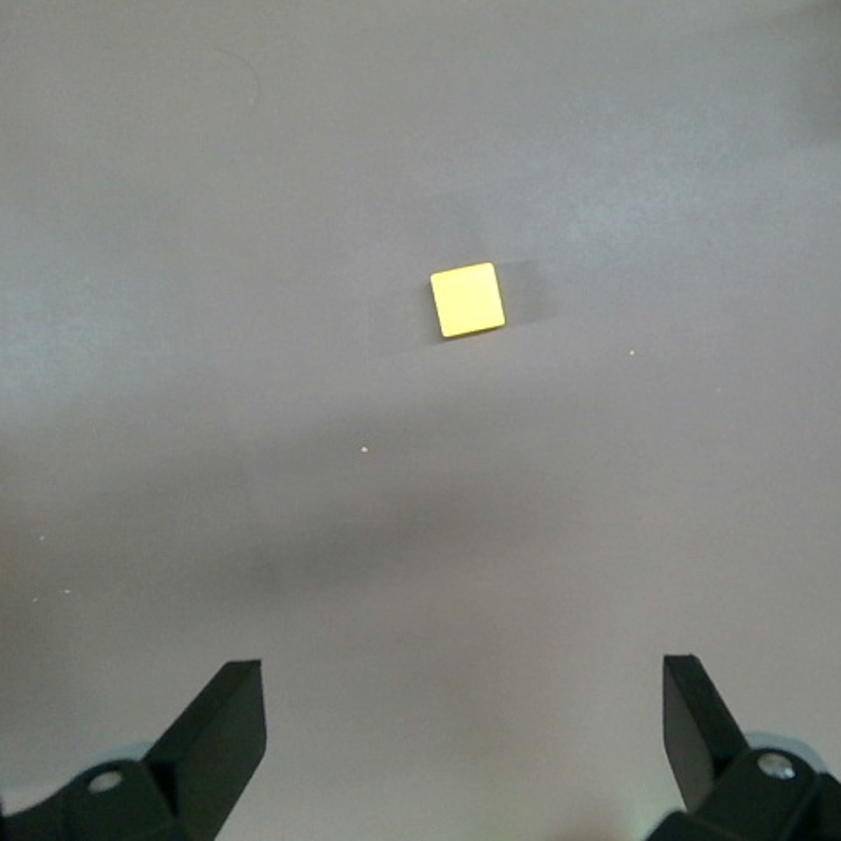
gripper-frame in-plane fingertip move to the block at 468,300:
0.017 m to the left / 0.112 m up
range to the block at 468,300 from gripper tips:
0.394 m
